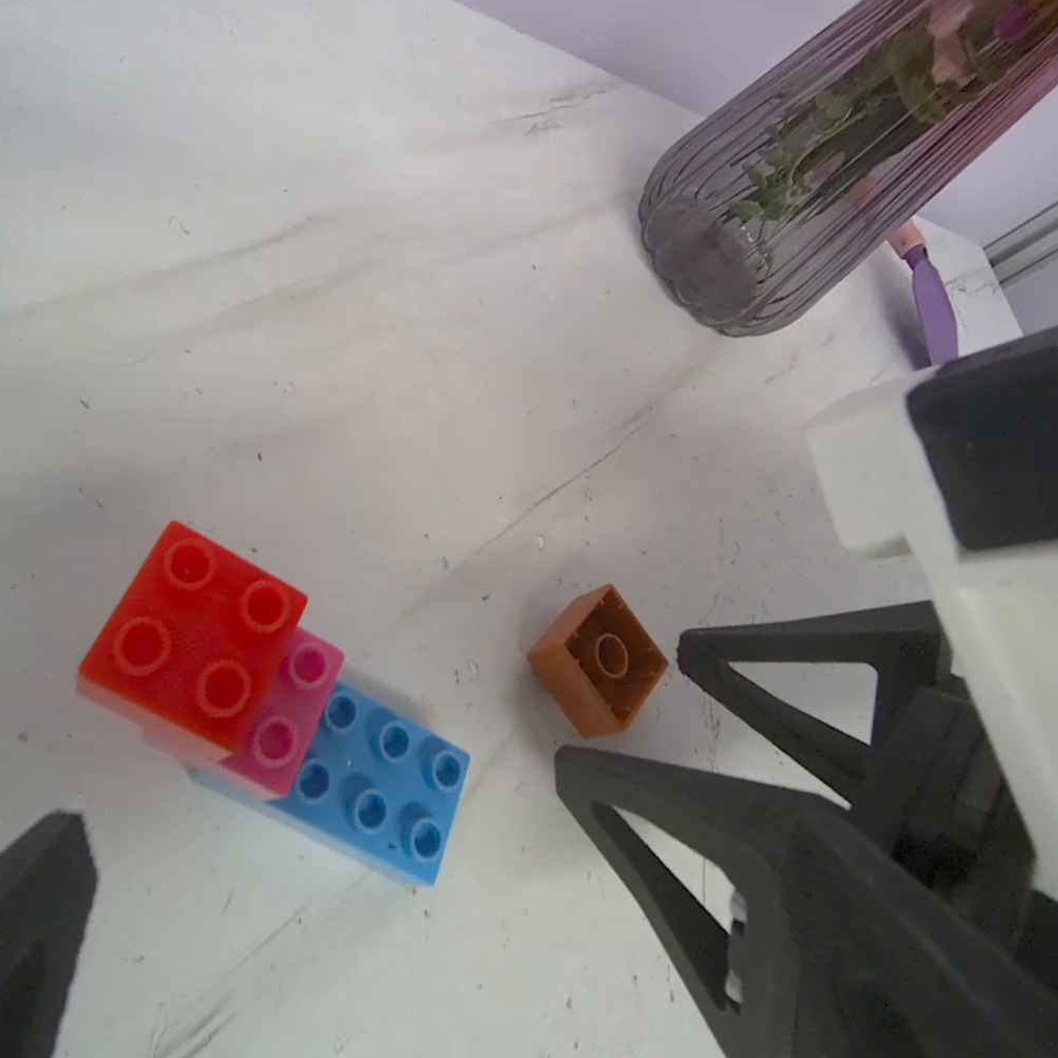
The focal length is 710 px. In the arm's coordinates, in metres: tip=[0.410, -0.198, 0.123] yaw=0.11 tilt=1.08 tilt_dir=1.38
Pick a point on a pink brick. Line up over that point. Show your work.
Pink brick: pixel (294, 718)
Spot straight below the gripper: (249, 875)
Gap right in the picture: about -0.004 m
Gap up in the picture: about 0.028 m
Picture right, in the arm's axes = (cos(yaw), sin(yaw)) = (cos(0.11), sin(0.11)) = (0.994, 0.110)
Picture up, in the arm's axes = (-sin(yaw), cos(yaw)) = (-0.110, 0.994)
Move = gap right * picture right + gap up * picture up = -0.004 * (0.994, 0.110) + 0.028 * (-0.110, 0.994) = (-0.007, 0.027) m
Target = tip + move = (0.410, -0.198) + (-0.007, 0.027) = (0.403, -0.171) m
Length of the move = sqrt((-0.007)^2 + 0.027^2) = 0.028 m
Lined up to begin with (within 0.02 m)? 0.028 >= 0.02, so no
